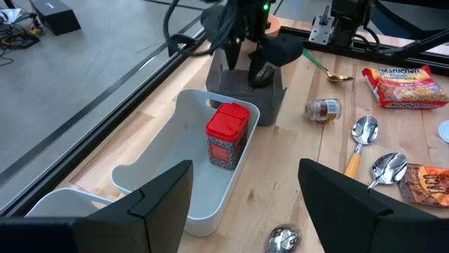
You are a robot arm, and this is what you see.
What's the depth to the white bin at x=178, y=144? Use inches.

The camera is 15.6 in from the white bin at x=178, y=144.

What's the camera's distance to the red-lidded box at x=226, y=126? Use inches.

It's 12.3 in away.

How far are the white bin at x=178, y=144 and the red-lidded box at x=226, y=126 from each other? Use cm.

12.3 cm or so.

